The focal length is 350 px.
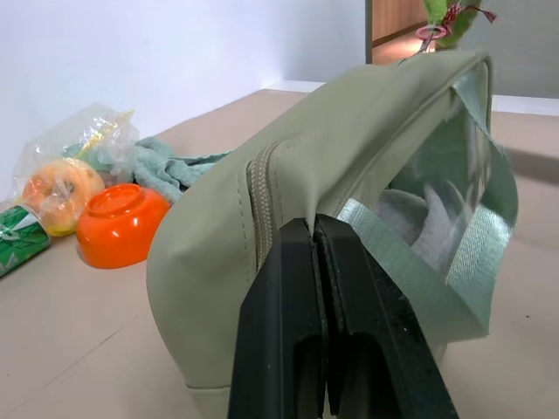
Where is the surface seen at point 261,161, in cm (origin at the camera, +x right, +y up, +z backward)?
(-0.6, 1.5, -11.2)

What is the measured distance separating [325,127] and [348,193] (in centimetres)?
2.8

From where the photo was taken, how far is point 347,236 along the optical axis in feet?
0.258

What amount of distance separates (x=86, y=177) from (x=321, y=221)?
0.372m

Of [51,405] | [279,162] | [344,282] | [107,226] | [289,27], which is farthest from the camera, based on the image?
[289,27]

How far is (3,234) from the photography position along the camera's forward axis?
13.19 inches

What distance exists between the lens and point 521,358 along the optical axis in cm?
18.8

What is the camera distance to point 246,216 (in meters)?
0.111

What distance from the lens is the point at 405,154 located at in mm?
146

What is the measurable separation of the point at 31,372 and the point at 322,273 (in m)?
0.268

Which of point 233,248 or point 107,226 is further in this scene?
point 107,226

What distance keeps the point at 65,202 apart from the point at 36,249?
2.20 inches

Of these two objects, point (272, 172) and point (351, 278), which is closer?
point (351, 278)

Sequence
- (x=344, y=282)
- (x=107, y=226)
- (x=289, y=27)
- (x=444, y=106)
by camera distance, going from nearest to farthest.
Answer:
(x=344, y=282) → (x=444, y=106) → (x=107, y=226) → (x=289, y=27)

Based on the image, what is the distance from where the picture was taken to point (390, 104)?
0.456 ft

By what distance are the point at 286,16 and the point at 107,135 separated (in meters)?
0.629

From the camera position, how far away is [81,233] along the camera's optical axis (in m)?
0.338

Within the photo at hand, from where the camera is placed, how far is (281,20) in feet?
2.778

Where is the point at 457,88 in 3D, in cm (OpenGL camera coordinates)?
(8.8, 6.0, -16.9)

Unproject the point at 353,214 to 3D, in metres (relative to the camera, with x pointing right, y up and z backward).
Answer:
(0.024, -0.002, -0.114)

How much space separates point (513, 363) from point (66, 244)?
1.353 ft

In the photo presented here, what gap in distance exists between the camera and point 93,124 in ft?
1.331

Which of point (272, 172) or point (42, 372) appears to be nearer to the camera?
point (272, 172)
